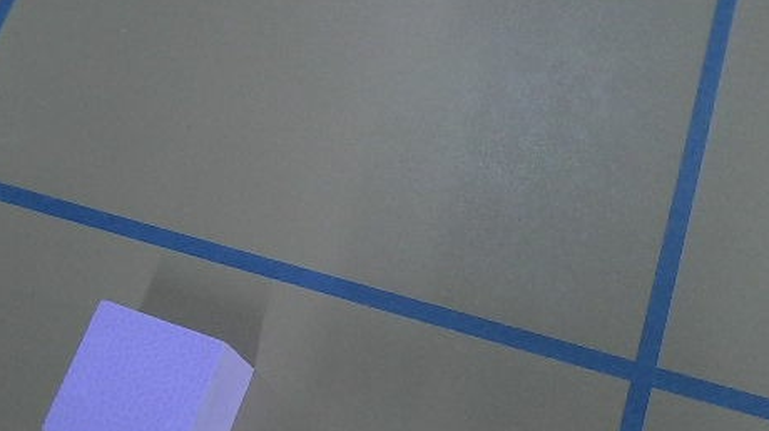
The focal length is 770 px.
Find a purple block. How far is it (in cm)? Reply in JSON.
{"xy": [151, 393], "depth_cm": 32.5}
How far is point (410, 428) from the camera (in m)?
0.373
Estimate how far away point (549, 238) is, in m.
0.395
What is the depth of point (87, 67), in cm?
44.5
